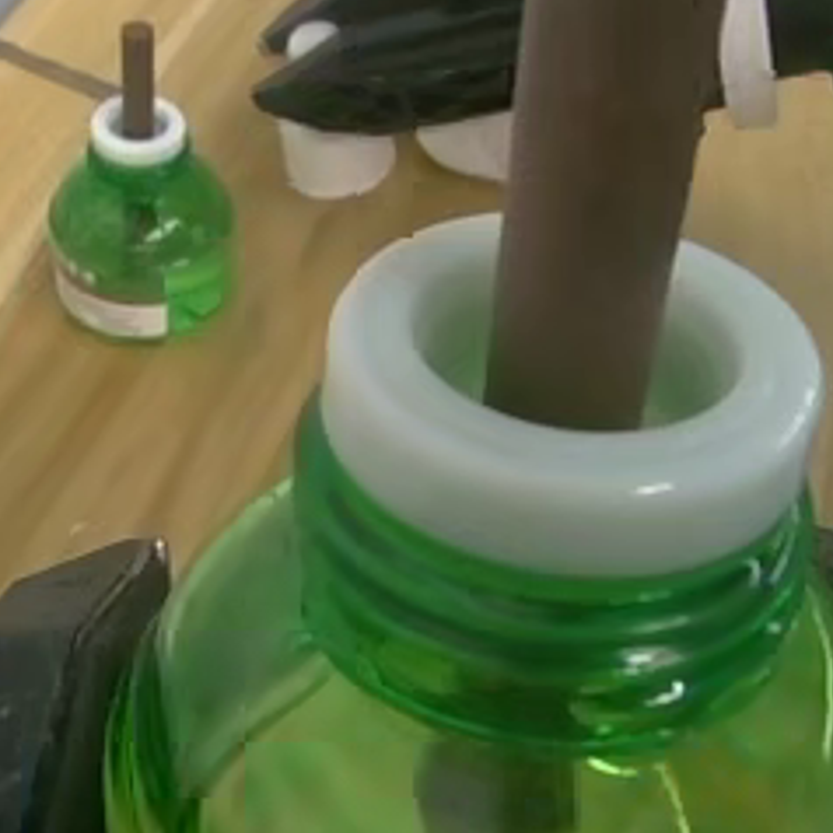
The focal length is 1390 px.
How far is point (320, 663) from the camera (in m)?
0.065
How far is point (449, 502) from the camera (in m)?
0.058
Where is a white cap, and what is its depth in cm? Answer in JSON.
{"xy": [656, 498], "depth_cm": 5.7}
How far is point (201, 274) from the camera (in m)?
0.335
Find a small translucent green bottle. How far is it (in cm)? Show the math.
Pixel: (141, 215)
Edges: (141, 138), (141, 337)
Size in the image = 337 - 138 = 199 px
Real size ≈ 4.9 cm
Distance = focal length * real size / size in the image = 1390 * 4.9 / 199 = 34.2 cm
